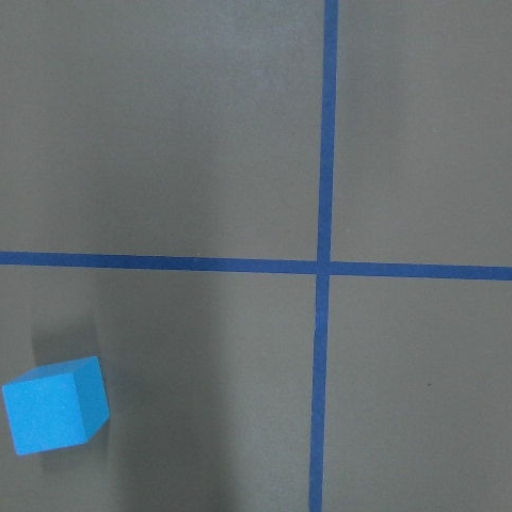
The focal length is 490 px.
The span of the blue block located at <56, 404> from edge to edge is 67 mm.
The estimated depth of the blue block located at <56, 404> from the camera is 323 mm.
